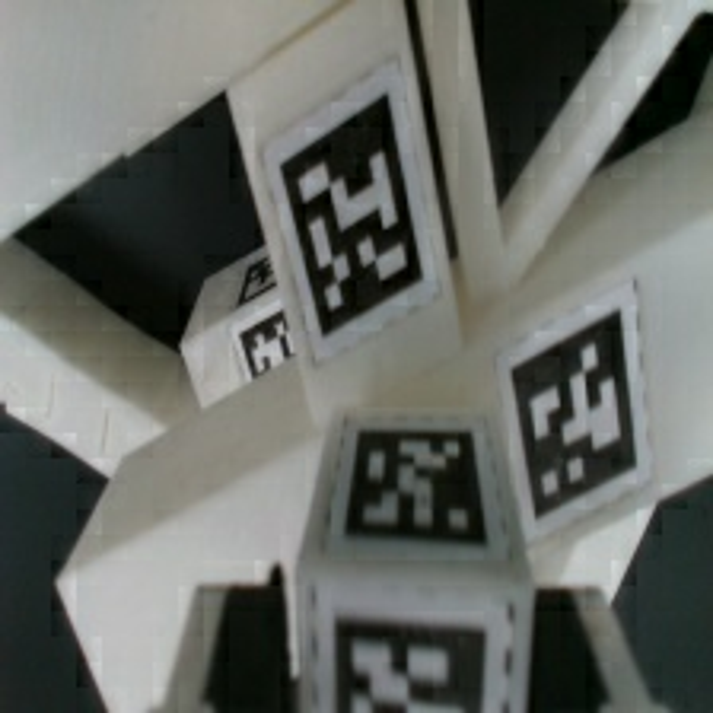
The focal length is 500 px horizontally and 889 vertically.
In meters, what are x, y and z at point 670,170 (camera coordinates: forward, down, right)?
(0.096, -0.019, 0.059)

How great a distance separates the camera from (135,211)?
18.1 cm

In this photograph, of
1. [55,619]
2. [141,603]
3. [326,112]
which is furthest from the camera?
[55,619]

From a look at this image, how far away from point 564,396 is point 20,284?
0.174 m

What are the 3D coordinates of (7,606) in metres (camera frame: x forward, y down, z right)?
(0.226, 0.065, -0.159)

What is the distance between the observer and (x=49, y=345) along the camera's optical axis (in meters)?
0.167

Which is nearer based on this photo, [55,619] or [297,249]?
[297,249]

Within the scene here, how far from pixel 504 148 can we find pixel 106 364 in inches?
5.68

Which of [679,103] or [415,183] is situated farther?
[679,103]

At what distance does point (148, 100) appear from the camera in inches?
3.37

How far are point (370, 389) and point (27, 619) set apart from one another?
0.211 metres

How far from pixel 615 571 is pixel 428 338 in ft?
0.414

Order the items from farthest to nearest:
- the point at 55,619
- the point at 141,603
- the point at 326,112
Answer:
the point at 55,619, the point at 141,603, the point at 326,112

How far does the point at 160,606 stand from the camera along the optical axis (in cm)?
10.6

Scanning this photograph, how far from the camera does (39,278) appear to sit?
0.582ft

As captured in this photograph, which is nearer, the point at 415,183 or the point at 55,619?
the point at 415,183

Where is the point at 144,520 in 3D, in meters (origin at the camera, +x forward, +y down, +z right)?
(0.105, 0.020, -0.045)

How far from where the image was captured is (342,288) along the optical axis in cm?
9.1

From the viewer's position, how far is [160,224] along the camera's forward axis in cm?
18.2

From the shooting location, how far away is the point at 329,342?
93mm

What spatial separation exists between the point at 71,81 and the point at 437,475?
71 mm

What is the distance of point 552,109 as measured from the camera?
170 mm

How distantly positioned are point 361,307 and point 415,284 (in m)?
0.010
